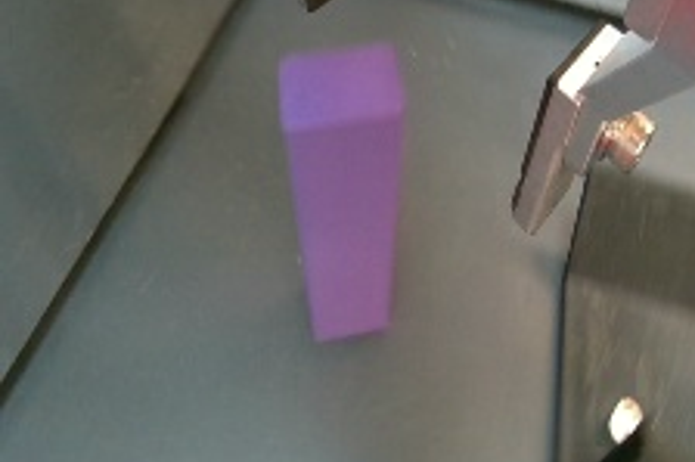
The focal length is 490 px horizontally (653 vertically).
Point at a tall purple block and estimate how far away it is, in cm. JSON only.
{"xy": [342, 113], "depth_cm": 12.9}
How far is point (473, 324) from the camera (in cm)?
21.1
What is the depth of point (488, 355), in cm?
20.5
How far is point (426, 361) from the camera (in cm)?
20.2
